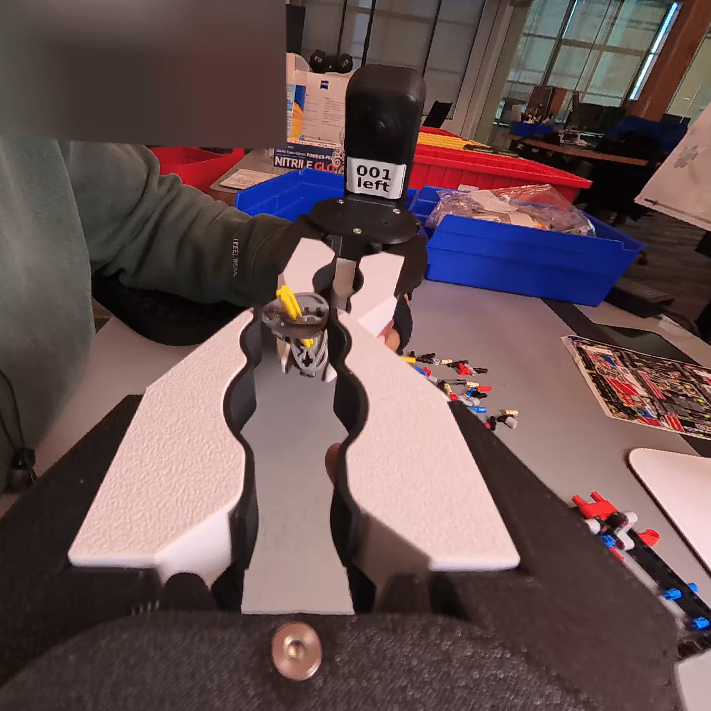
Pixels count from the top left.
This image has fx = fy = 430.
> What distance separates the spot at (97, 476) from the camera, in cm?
About 7.0 centimeters
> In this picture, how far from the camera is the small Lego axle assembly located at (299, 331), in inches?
About 5.4 inches
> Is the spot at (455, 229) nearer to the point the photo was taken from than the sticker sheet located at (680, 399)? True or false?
False
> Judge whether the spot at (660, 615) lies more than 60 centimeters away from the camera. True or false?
False
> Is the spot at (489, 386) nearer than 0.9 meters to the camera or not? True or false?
True
